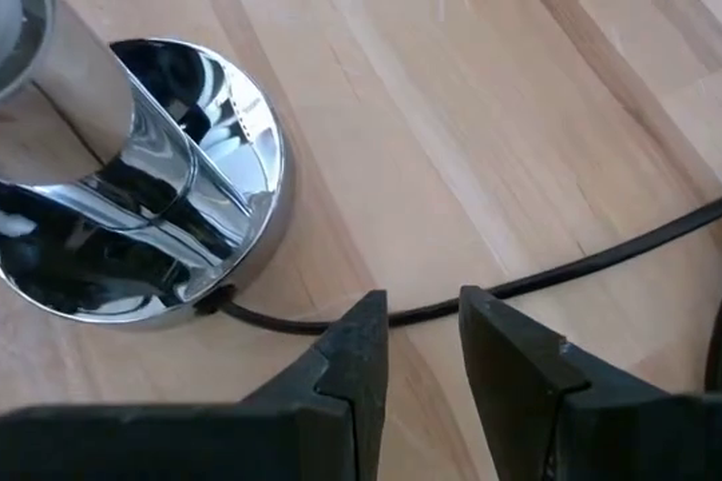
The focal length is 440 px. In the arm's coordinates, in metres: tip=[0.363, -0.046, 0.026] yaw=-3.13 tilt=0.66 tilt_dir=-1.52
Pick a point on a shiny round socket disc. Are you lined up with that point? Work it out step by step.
Shiny round socket disc: pixel (114, 246)
Where the gripper would land if it went straight down: (418, 328)
Error right in the image ≈ -0.092 m
Error up in the image ≈ 0.022 m
Image right, in the arm's axes = (cos(yaw), sin(yaw)) = (cos(-3.13), sin(-3.13)) = (-1.000, -0.012)
Image up, in the arm's axes = (-sin(yaw), cos(yaw)) = (0.012, -1.000)
Move = error right · image right + error up · image up = -0.092 · (-1.000, -0.012) + 0.022 · (0.012, -1.000) = (0.092, -0.021) m
Target = tip + move = (0.363, -0.046) + (0.092, -0.021) = (0.455, -0.067) m
Length of the move = √(0.092² + (-0.021)²) = 0.094 m
Lined up (within 0.02 m)? 0.094 ≥ 0.02, so no
